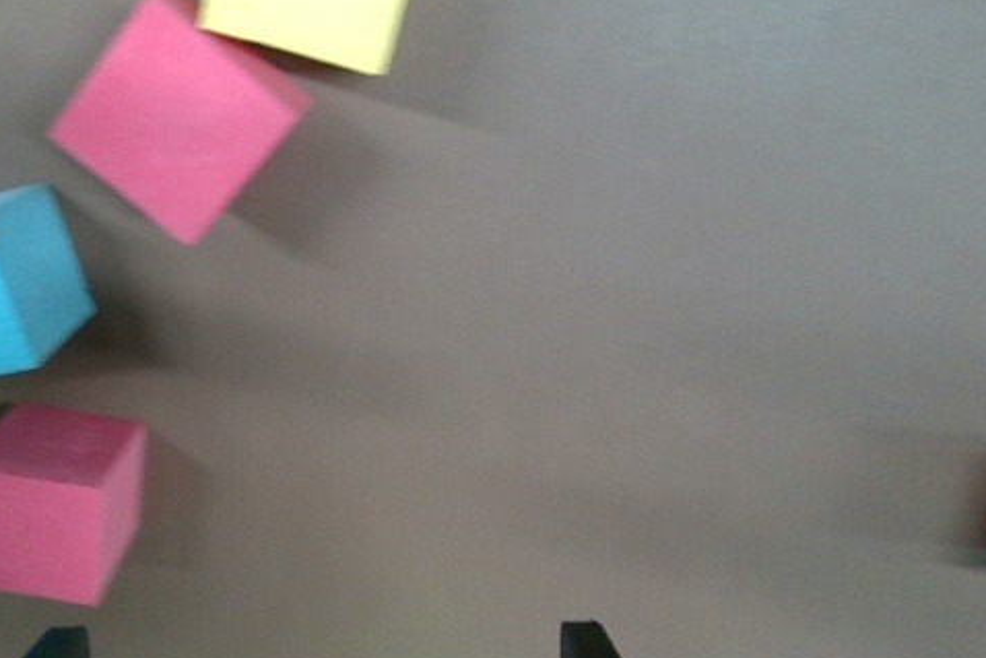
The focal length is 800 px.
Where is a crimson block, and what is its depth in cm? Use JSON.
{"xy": [48, 485], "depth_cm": 31.2}
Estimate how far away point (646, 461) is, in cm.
37.0
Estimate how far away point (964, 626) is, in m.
0.400
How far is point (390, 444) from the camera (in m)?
0.370
